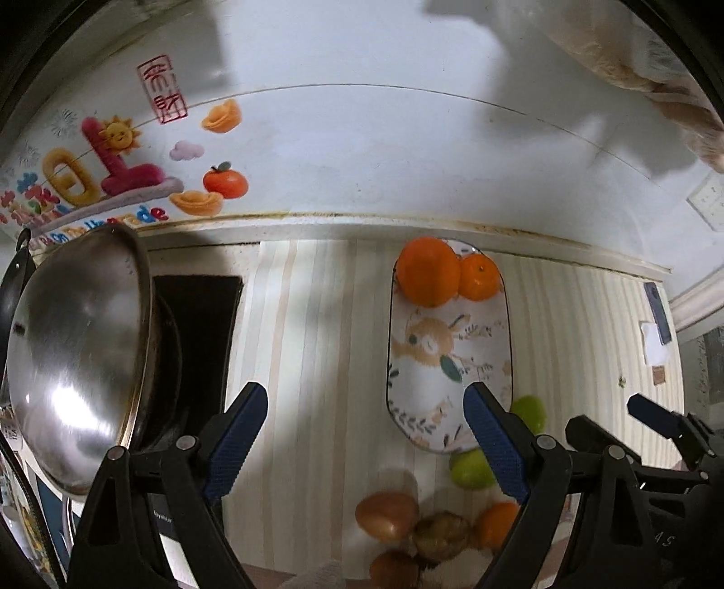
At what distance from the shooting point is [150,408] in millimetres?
197

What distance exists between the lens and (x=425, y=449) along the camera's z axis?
0.268m

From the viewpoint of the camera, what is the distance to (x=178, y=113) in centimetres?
17.8

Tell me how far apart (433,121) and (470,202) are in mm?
134

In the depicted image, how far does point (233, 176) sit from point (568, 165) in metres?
0.398

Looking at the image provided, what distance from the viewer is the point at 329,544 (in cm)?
24.0

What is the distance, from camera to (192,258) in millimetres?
373

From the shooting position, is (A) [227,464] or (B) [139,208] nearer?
(A) [227,464]

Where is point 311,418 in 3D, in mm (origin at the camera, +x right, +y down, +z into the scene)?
(-62, 130, 300)

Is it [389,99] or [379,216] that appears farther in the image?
[379,216]

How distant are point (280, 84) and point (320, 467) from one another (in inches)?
15.45

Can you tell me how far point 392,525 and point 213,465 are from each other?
231 millimetres

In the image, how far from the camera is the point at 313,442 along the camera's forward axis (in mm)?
290

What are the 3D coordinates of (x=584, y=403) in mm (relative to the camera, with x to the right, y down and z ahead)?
(340, 148, 310)

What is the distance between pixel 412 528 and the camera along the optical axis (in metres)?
0.218

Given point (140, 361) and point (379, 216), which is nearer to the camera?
point (140, 361)

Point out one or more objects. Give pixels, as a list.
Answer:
- steel wok lid (77, 354)

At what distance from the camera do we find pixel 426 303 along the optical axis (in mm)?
312
